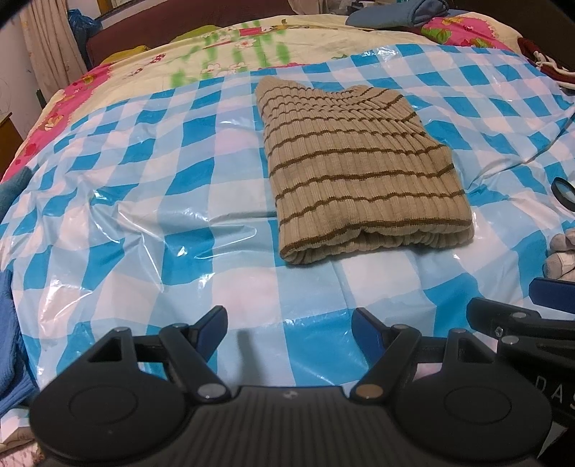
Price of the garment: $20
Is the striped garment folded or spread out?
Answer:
The striped garment is folded.
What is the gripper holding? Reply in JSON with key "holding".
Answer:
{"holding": null}
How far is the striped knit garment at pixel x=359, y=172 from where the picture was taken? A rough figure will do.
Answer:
About 0.21 m.
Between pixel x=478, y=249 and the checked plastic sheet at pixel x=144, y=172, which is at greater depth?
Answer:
The checked plastic sheet at pixel x=144, y=172.
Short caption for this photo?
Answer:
Folded striped knit on a checked sheet
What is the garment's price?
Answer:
The garment's price is $20.
